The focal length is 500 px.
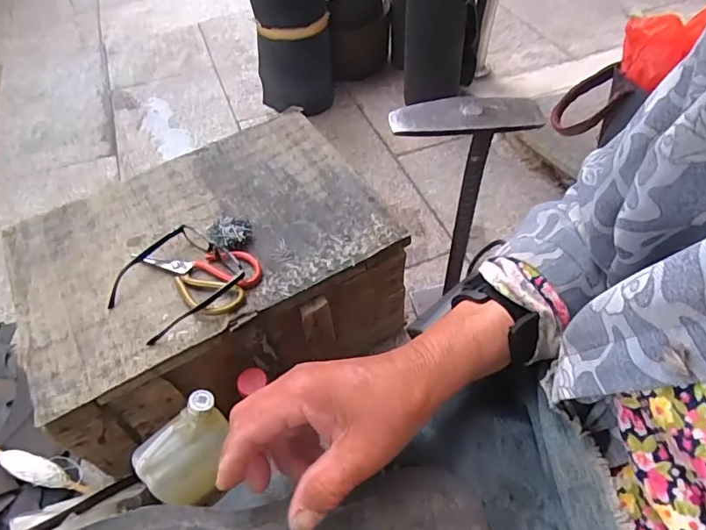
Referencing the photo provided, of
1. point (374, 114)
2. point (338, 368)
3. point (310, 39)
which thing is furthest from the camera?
point (374, 114)

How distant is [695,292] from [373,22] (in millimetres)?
1025

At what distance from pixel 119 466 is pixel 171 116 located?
2.637ft

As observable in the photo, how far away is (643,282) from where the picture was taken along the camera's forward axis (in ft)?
0.673

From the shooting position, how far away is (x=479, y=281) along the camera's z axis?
0.326m

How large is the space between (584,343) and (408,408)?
95 millimetres

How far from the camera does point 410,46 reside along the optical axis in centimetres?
101.0

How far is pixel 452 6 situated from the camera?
3.071ft

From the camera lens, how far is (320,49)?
1.052m

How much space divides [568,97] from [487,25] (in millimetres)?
367

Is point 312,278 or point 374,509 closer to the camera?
point 374,509

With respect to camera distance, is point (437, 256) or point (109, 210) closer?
point (109, 210)

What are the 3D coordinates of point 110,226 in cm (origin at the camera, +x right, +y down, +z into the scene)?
(-34.4, -5.4, 70.0)

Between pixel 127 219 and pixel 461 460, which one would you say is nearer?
pixel 461 460

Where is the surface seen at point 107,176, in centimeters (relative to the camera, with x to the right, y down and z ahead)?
(-54.4, -19.5, 109.1)

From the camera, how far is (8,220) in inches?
39.25

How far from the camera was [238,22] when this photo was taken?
1329mm

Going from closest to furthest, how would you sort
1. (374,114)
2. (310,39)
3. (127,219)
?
(127,219)
(310,39)
(374,114)

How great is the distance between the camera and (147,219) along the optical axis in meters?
0.705

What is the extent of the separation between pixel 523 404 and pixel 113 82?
134.9 cm

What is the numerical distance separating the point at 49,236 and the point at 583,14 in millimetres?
1349

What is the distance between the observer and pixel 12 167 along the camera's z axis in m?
1.100

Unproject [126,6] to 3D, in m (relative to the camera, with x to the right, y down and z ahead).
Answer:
(-0.667, -0.760, 1.451)
